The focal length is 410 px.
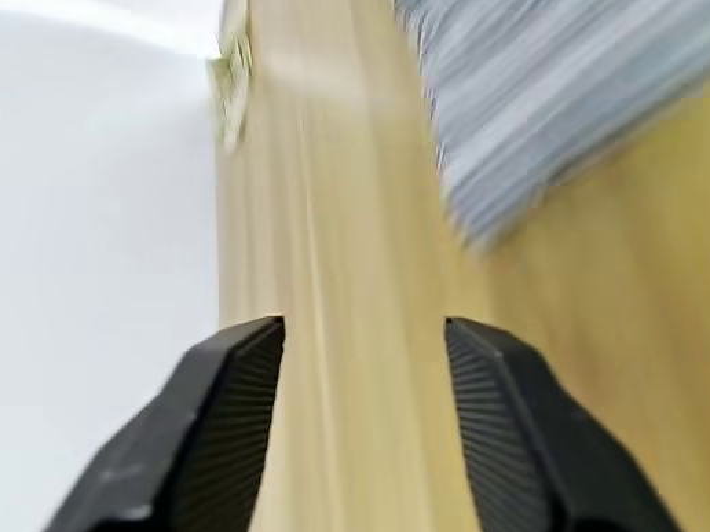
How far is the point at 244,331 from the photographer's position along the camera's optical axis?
8.5cm

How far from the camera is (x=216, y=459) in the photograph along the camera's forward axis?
63 millimetres

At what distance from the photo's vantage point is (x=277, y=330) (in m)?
0.096

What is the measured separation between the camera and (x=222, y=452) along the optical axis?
0.065 m

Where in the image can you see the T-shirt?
[557,59]

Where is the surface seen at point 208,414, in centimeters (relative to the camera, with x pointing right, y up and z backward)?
(-2.2, -2.2, -6.1)

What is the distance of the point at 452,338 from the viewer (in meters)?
0.096

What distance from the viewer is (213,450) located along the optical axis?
0.062 m

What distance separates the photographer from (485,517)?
0.072 metres

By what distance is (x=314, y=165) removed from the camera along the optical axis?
0.360 metres
